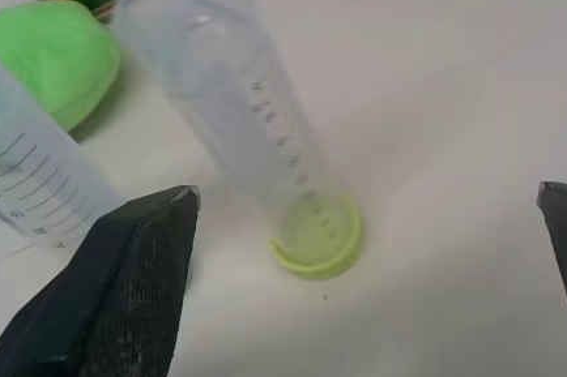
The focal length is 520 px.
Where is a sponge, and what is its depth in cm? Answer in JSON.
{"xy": [63, 56], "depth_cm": 24.9}
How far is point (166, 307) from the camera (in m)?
0.081
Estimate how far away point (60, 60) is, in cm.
24.7
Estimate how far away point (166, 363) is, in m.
0.079
